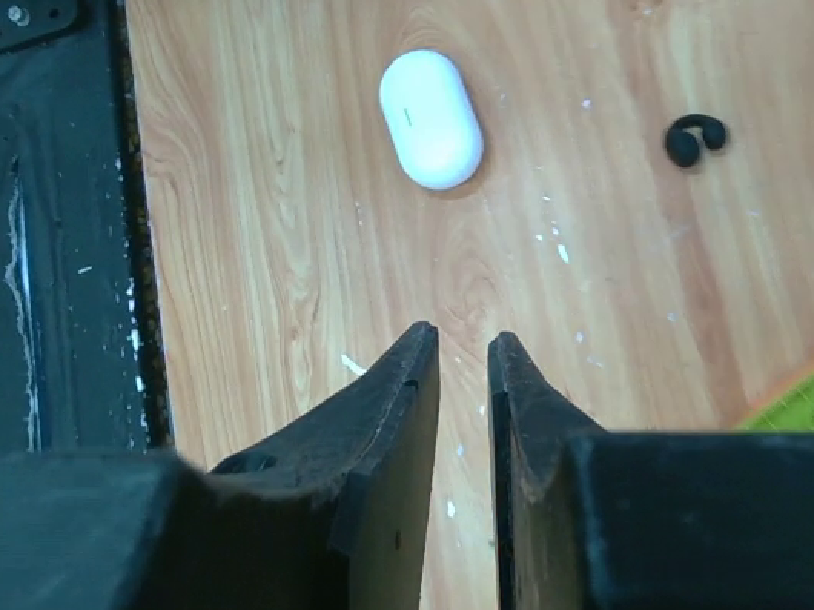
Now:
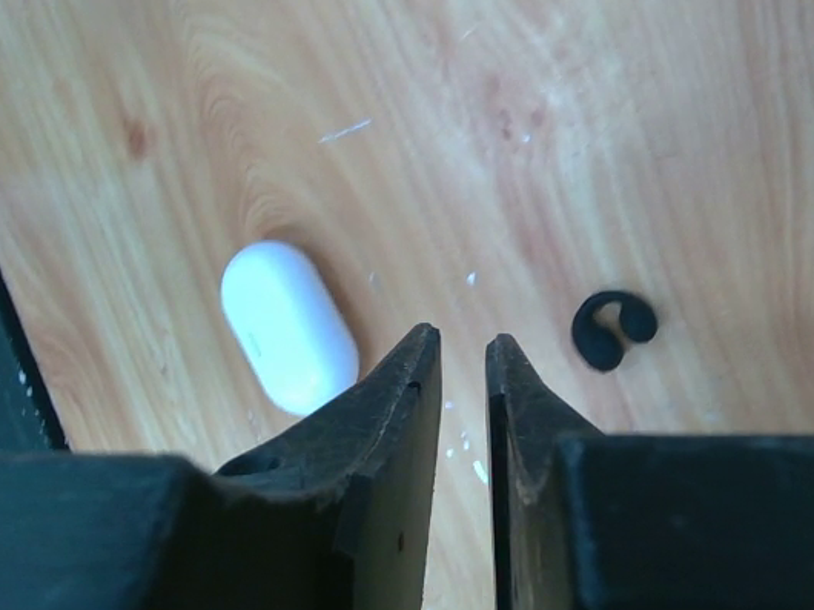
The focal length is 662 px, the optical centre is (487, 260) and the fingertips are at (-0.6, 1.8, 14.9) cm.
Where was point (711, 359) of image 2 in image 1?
[759, 172]
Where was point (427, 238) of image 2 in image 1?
[556, 72]
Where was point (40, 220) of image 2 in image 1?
[193, 30]
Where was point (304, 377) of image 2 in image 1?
[446, 143]
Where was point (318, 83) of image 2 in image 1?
out of view
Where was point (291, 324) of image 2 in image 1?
[442, 104]
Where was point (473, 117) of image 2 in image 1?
out of view
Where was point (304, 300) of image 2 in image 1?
[451, 93]
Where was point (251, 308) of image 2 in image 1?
[409, 89]
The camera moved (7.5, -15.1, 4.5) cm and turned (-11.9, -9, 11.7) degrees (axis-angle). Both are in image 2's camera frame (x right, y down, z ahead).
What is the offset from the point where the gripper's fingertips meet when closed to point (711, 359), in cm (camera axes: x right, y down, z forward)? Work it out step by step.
Match in image 1: (759, 172)
Lens distortion: small
Corrected for the turn = (759, 172) rotated by (11.9, 9, -11.7) degrees = (869, -62)
Disparity in y = -62 - 359 = -421 px
Pixels from centre = -62 - 260 = -322 px
Depth = (focal length * move down - pixels from centre * move ahead) / disparity = (662 * (-15.1) - (-322) * 4.5) / (-421) = (-9996.2 - (-1449)) / (-421) = -8547.2 / (-421) = 20.3 cm
Right of the camera = (x - centre x) * depth / focal length = (711 - 487) * 20.3 / 662 = 6.9 cm
Down from the camera = (y - centre y) * depth / focal length = (359 - 260) * 20.3 / 662 = 3.0 cm
From the fingertips = (right, down, depth) - fingertips = (6.9, 3.0, 20.3) - (-0.6, 1.8, 14.9) = (7.5, 1.2, 5.4) cm
If I closed now, would that point be between the fingertips? no
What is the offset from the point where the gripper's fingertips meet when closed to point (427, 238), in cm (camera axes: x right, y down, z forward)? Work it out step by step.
Match in image 1: (556, 72)
Lens distortion: small
Corrected for the turn = (556, 72) rotated by (11.9, 9, -11.7) degrees = (615, -118)
Disparity in y = -118 - 238 = -356 px
Pixels from centre = -118 - 260 = -378 px
Depth = (focal length * move down - pixels from centre * move ahead) / disparity = (662 * (-15.1) - (-378) * 4.5) / (-356) = (-9996.2 - (-1701)) / (-356) = -8295.2 / (-356) = 23.3 cm
Right of the camera = (x - centre x) * depth / focal length = (427 - 487) * 23.3 / 662 = -2.1 cm
Down from the camera = (y - centre y) * depth / focal length = (238 - 260) * 23.3 / 662 = -0.8 cm
From the fingertips = (right, down, depth) - fingertips = (-2.1, -0.8, 23.3) - (-0.6, 1.8, 14.9) = (-1.5, -2.6, 8.4) cm
If I closed now, would that point be between the fingertips? no
